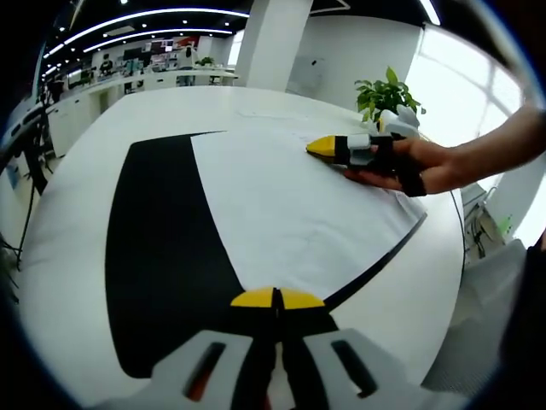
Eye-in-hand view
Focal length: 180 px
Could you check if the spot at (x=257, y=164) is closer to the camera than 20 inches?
Yes
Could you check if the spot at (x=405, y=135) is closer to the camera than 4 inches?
No
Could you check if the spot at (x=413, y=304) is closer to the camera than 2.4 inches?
No
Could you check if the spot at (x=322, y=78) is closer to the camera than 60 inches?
No
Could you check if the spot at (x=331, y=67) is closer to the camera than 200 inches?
Yes
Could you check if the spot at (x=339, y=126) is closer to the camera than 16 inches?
No
